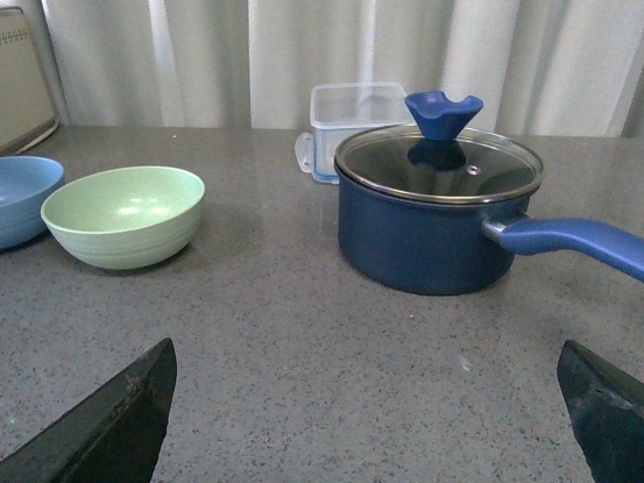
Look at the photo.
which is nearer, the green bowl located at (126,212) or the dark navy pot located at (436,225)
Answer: The dark navy pot is closer to the camera.
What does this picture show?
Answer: It shows kitchenware, including a lidded pot and bowls, on a speckled grey surface in front of a pale curtain.
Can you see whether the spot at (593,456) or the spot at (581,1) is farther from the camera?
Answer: I'd go with the spot at (581,1).
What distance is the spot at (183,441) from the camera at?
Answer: Somewhere near 10.2 inches.
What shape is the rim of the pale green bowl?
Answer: Round
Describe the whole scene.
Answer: A speckled grey surface holds a dark blue pot with a glass lid, a pale green bowl, a blue bowl and a clear plastic container. A pale curtain hangs behind them, and part of a beige object shows at the upper left. Two dark gripper fingers reach in from the lower corners.
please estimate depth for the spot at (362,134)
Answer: The depth is 17.2 inches.
